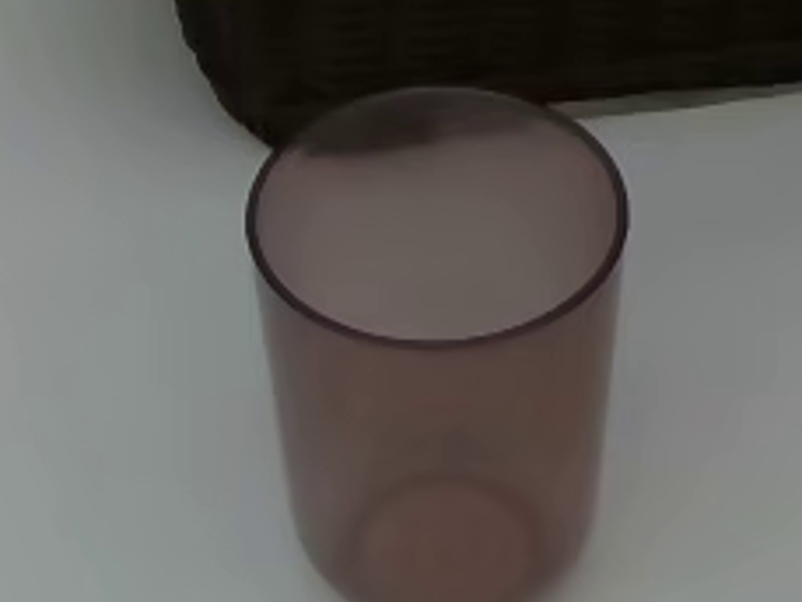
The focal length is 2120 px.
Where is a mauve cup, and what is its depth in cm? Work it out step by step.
Location: (436, 232)
Endpoints: (271, 360), (607, 360)
Size in pixels = 607 - 271 = 336 px
Real size ~ 6.1 cm
Distance from the camera = focal length * real size / size in pixels = 2120 * 6.1 / 336 = 38.5 cm
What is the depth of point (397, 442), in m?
0.379
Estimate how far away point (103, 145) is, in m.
0.532
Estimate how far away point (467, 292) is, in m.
0.418
